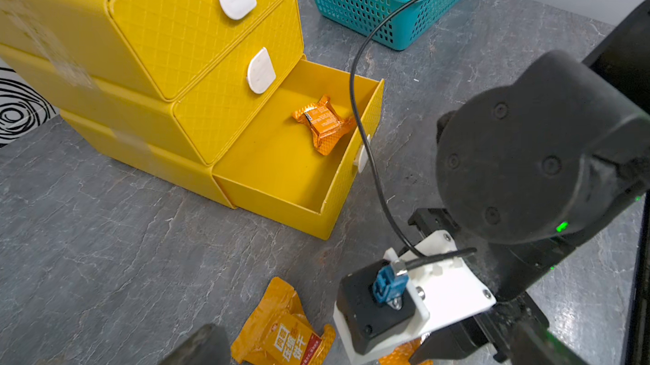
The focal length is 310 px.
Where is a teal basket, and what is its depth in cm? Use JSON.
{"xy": [354, 2], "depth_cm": 48.3}
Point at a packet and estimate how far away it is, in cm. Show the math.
Pixel: (278, 342)
Opposite edges: (247, 318), (321, 364)
Span in the image = sqrt((321 - 247)^2 + (364 - 318)^2) = 87 px
Real span: about 7.8 cm
Distance from the camera = focal length * real span / span in the image = 310 * 7.8 / 87 = 27.8 cm
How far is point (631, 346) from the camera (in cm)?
27.9
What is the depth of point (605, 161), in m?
0.105
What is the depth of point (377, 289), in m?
0.161
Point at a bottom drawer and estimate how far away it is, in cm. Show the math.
Pixel: (275, 177)
Opposite edges: (265, 216), (328, 67)
Span in the image = sqrt((328 - 265)^2 + (216 - 67)^2) = 162 px
Real span: about 19.4 cm
Distance from the camera = focal length * real span / span in the image = 310 * 19.4 / 162 = 37.1 cm
